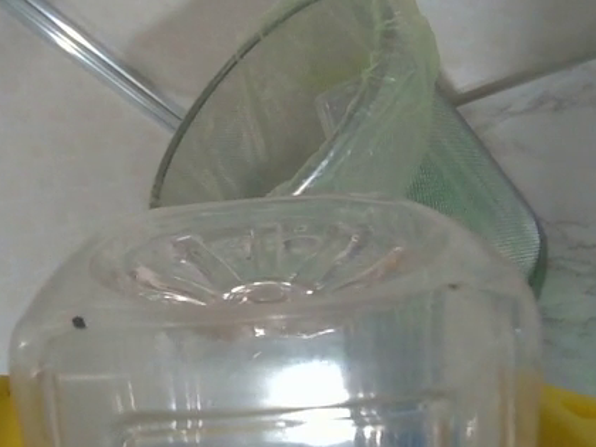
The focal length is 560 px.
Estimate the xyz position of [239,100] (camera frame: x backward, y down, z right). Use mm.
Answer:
(-557, -125, -60)

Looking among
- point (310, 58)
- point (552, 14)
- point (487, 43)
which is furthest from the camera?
point (487, 43)

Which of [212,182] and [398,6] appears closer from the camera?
[398,6]

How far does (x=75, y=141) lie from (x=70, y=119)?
0.033m

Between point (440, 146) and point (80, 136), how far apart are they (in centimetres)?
57.8

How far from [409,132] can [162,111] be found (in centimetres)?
60.9

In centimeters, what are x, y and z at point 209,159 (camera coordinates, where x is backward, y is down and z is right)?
(-54.6, -6.3, -8.8)

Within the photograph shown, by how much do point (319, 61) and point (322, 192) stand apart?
0.240 meters

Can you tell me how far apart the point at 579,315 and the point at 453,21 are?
34.5cm

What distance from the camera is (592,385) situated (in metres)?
0.446

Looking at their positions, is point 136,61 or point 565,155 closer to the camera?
point 565,155

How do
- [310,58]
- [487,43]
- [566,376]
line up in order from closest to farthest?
[566,376], [310,58], [487,43]

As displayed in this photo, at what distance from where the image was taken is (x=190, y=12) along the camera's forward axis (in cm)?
70.9

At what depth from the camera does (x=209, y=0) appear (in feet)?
2.247

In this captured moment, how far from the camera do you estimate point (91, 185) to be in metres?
0.803

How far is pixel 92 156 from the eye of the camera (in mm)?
812

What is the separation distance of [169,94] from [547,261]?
0.605m

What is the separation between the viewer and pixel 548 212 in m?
0.550

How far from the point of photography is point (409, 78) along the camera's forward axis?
0.353 metres

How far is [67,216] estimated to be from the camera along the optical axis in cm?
76.9

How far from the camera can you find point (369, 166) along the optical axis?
0.355 metres

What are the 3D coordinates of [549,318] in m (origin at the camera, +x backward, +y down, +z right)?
(-0.496, 0.081, 0.214)

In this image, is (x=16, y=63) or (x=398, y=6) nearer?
(x=398, y=6)
